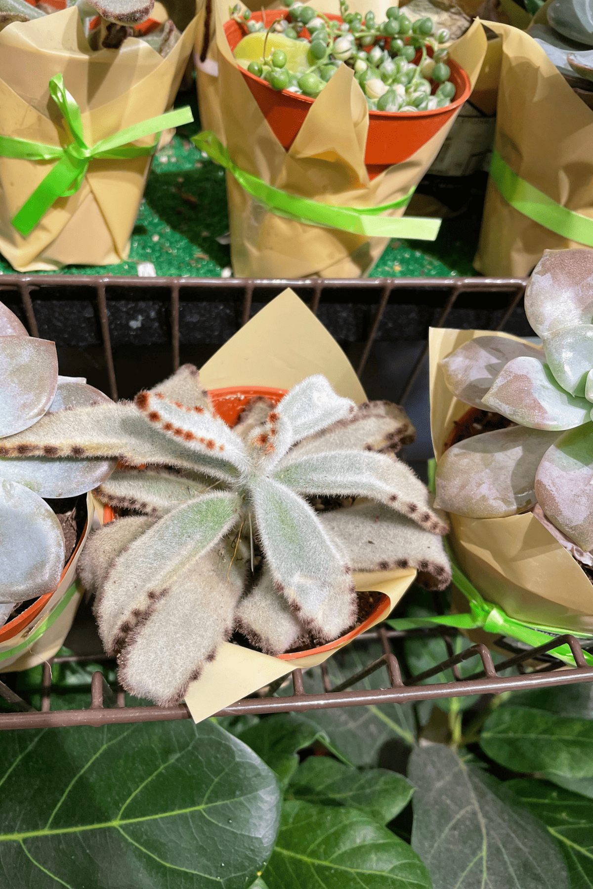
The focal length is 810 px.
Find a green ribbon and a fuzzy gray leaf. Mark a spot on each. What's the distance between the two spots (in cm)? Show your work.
Green ribbon: at (317, 207), depth ≈ 30.7 cm
Fuzzy gray leaf: at (362, 483), depth ≈ 24.0 cm
Difference in the image plane ≈ 10.2 cm
Depth difference = 30.7 - 24.0 = 6.7 cm
Total distance = √(difference in the image plane² + depth difference²) = √(10.2² + 6.7²) = 12.2 cm
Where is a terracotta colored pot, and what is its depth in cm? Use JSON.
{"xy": [231, 413], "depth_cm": 29.6}
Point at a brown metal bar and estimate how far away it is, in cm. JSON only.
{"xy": [106, 338], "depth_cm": 31.2}
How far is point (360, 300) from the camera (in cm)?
33.6
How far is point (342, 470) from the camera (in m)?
0.243
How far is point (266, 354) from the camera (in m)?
0.301
